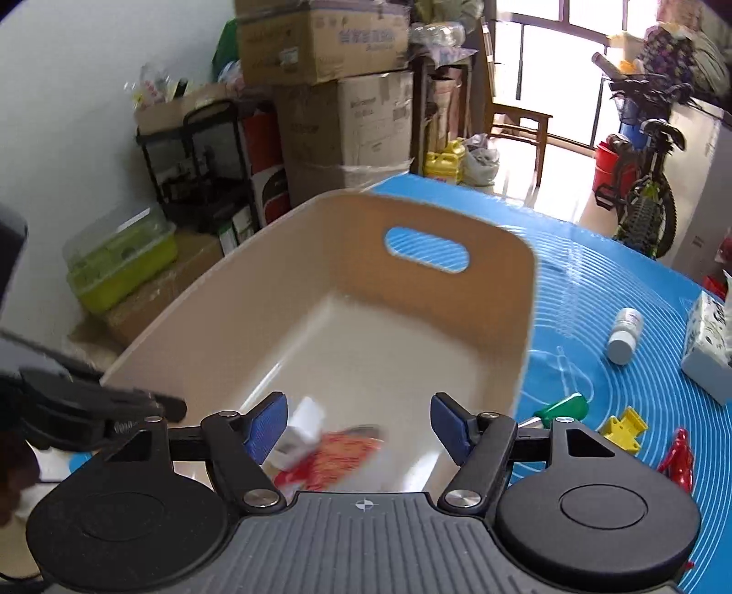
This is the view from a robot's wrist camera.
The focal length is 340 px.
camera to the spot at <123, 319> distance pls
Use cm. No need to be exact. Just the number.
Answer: 70
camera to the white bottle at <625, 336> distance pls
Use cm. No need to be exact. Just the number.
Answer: 28
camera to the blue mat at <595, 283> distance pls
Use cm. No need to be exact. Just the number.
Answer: 38
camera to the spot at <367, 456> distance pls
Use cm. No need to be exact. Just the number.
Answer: 19
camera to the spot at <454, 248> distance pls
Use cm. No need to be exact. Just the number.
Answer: 44
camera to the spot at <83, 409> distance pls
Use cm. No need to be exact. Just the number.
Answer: 12
